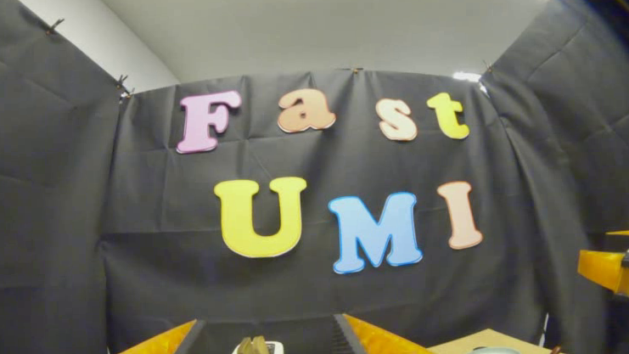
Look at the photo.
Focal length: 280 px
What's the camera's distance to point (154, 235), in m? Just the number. 0.885
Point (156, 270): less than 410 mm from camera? nope
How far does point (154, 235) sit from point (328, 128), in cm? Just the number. 85.3
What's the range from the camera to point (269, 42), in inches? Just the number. 93.9
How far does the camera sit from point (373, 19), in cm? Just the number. 201.6
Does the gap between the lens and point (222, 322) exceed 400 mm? yep
